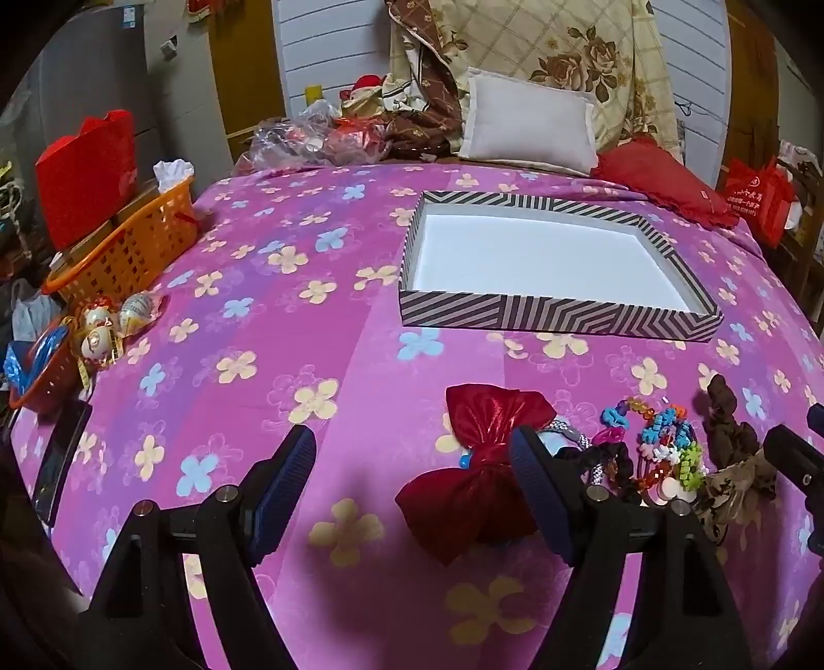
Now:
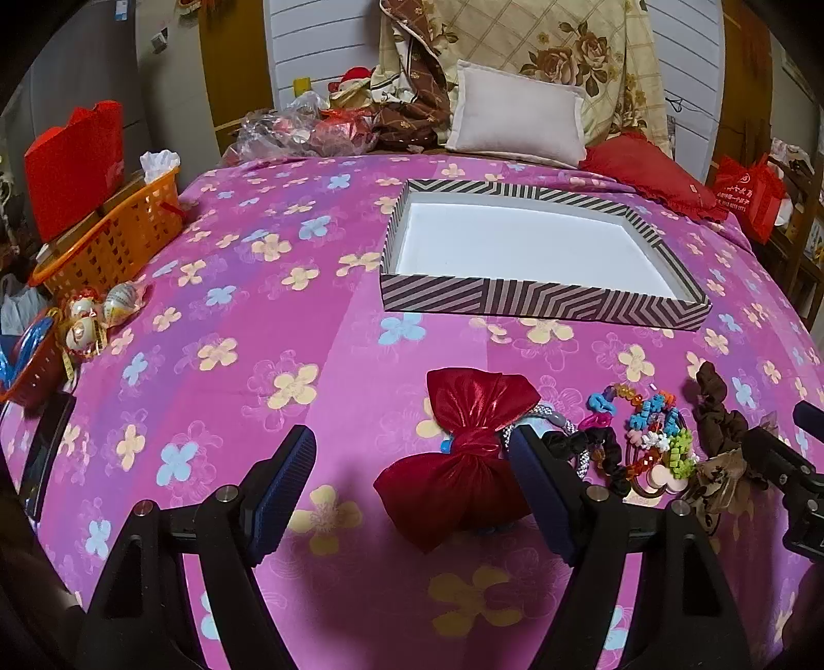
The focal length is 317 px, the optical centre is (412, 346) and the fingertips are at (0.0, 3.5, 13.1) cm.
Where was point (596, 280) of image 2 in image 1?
[610, 294]
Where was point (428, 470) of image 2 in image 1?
[448, 485]
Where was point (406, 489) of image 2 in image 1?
[426, 504]
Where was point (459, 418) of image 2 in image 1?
[478, 434]
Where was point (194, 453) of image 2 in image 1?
[214, 466]
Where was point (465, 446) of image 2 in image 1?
[484, 462]
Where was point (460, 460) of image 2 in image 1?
[479, 476]
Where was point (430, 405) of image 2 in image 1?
[449, 421]
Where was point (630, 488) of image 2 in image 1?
[641, 500]
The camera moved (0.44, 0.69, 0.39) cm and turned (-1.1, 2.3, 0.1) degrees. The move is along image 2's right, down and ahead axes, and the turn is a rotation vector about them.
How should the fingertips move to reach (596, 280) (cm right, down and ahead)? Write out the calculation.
Same point in image 1: (610, 294)
Lens distortion: too large to triangulate
Depth by eye ≈ 28.4 cm
Right of the camera ≈ 19.0 cm
Down from the camera ≈ -6.8 cm
From the fingertips = (right, down, depth) - fingertips = (19.0, -6.8, 28.4) - (0.0, 3.5, 13.1) = (19.0, -10.3, 15.3) cm
Between the fingers? no
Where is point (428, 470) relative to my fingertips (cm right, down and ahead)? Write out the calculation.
Same point in image 1: (448, 485)
Lens distortion: small
Corrected for the turn = (448, 485) rotated by (1.1, -2.3, -0.1) degrees = (435, 477)
Disparity in x = 435 - 428 = 7 px, too small to triangulate
Depth by eye ≈ 14.7 cm
Right of the camera ≈ 0.8 cm
Down from the camera ≈ 6.1 cm
From the fingertips = (right, down, depth) - fingertips = (0.8, 6.1, 14.7) - (0.0, 3.5, 13.1) = (0.8, 2.6, 1.6) cm
Between the fingers? no
